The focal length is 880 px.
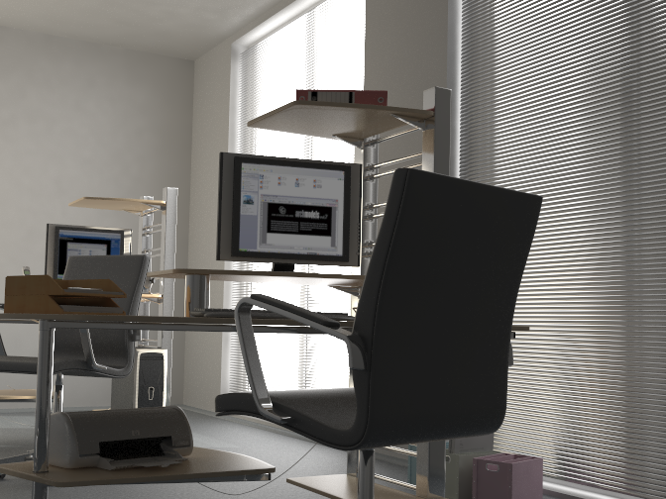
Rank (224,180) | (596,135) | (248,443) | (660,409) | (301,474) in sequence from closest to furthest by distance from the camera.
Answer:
(224,180), (660,409), (596,135), (301,474), (248,443)

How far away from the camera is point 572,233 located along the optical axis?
12.3 ft

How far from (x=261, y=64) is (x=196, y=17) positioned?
59cm

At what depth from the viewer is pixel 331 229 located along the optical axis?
3.13 meters

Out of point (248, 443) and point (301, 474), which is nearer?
point (301, 474)

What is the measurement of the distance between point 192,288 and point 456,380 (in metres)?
1.10

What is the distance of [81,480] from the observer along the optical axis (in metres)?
2.38

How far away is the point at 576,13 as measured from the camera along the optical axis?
12.5 feet

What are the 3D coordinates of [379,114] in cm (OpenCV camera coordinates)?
(16, -47, 308)

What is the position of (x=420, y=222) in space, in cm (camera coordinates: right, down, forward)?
(18, -6, 185)

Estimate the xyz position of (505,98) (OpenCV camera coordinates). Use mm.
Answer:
(817, -713, 4173)

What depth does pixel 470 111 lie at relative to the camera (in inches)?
174

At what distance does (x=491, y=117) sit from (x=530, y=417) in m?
1.44

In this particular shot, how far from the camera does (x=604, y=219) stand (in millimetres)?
3595

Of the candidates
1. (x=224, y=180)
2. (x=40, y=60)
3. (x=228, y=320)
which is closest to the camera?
(x=228, y=320)

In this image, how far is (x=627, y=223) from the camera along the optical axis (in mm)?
3482

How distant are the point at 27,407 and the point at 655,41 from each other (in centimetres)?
534

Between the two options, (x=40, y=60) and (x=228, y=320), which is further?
(x=40, y=60)

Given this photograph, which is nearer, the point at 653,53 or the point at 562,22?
the point at 653,53

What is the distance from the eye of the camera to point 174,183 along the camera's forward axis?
751cm

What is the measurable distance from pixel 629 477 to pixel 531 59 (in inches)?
74.3

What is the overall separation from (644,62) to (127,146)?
4.84m

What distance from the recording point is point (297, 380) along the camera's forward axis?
19.8 ft
